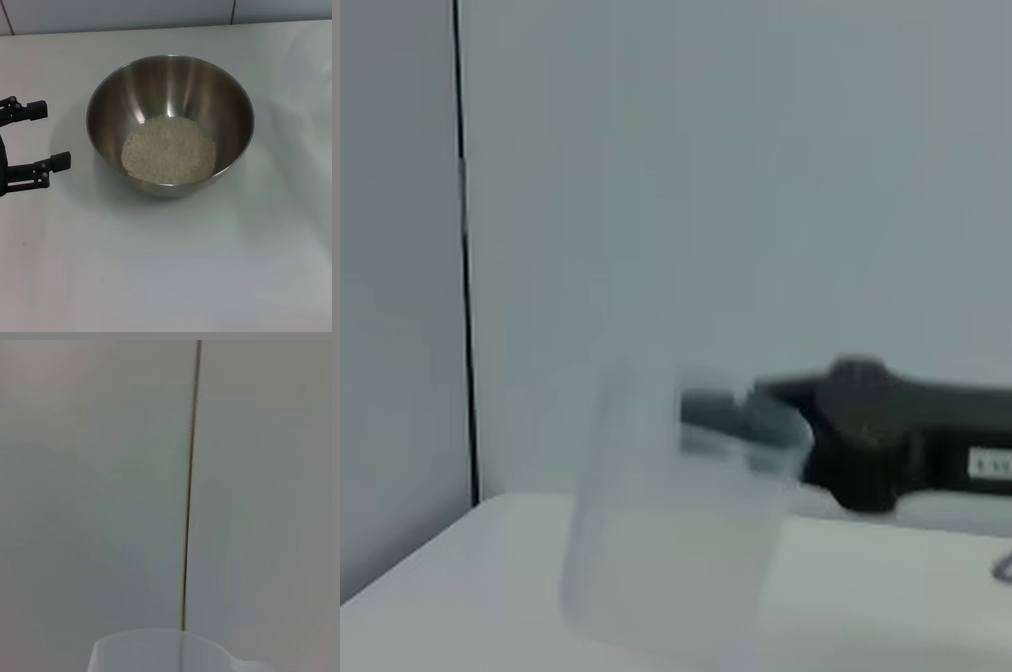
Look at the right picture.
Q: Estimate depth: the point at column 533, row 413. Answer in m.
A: ~0.943 metres
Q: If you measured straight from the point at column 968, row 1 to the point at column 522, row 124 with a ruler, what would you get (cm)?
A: ~25.3 centimetres
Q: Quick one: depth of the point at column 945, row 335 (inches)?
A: ~34.1 inches
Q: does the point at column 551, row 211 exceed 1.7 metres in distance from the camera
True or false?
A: False
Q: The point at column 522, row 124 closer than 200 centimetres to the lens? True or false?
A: True
